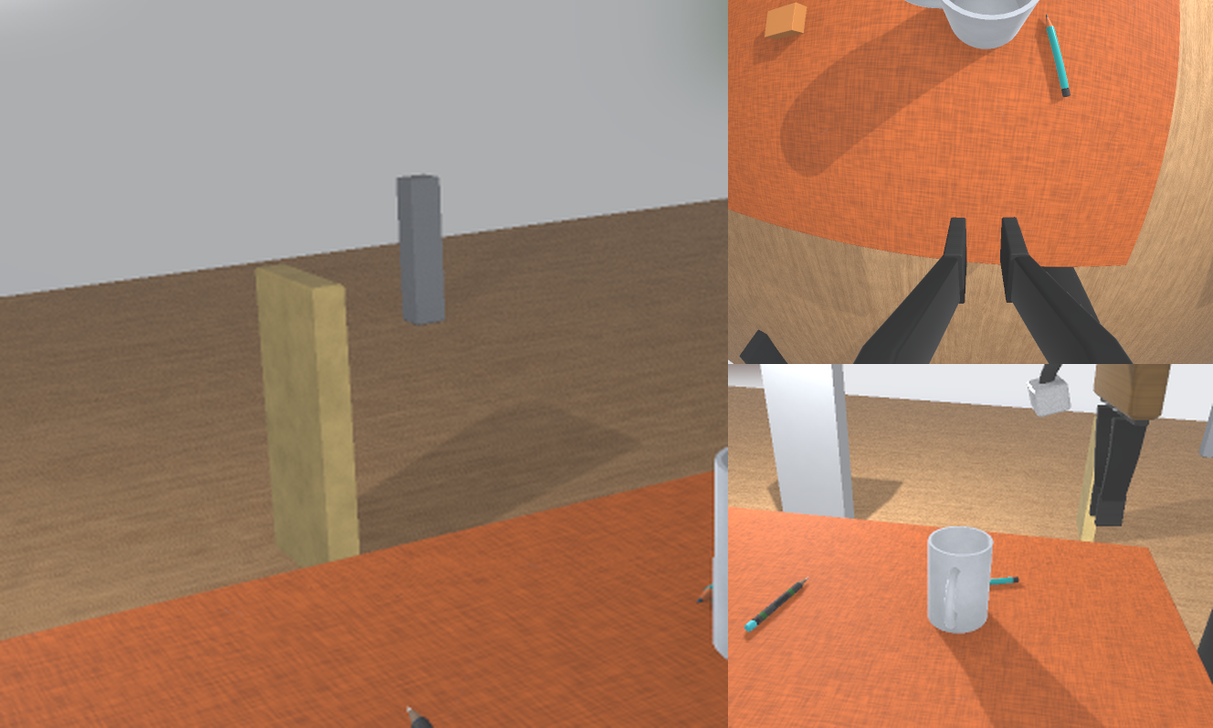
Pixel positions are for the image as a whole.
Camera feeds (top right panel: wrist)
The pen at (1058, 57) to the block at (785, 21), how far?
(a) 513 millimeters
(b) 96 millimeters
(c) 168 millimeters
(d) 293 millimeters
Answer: (d) 293 millimeters
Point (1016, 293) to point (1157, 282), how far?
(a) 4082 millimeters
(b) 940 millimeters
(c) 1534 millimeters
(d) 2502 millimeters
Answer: (c) 1534 millimeters
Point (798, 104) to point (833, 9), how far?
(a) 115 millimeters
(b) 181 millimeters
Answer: (a) 115 millimeters
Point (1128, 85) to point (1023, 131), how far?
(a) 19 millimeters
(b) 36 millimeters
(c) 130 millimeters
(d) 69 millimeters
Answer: (c) 130 millimeters
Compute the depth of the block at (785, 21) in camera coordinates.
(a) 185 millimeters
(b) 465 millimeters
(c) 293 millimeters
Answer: (a) 185 millimeters
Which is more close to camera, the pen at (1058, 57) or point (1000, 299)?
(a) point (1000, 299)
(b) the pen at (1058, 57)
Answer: (b) the pen at (1058, 57)
